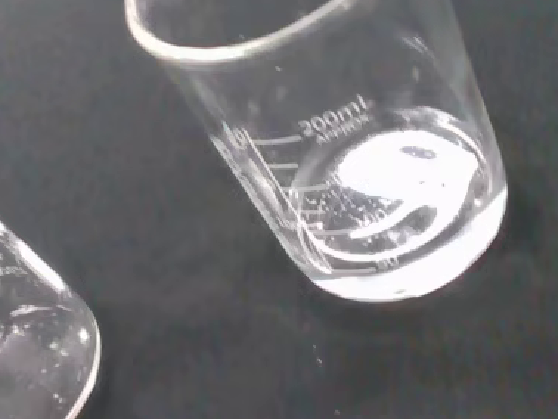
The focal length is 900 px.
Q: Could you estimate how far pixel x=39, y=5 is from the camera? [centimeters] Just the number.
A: 42.7
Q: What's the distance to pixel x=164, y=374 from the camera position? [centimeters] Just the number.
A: 25.6
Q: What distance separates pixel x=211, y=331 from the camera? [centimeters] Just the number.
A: 25.9
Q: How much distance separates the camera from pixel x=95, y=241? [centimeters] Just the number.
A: 30.5
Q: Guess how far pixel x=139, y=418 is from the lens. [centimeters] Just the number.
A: 25.0
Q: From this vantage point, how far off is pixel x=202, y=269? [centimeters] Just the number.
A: 27.6
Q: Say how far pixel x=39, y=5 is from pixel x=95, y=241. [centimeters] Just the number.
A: 17.2
